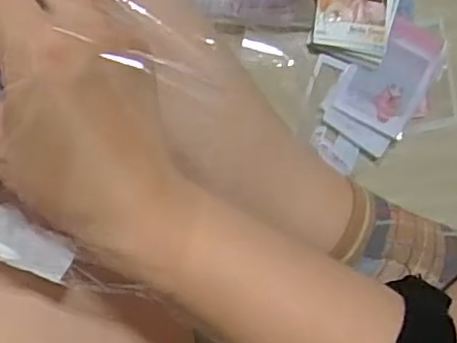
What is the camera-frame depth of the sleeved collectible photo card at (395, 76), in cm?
48.0
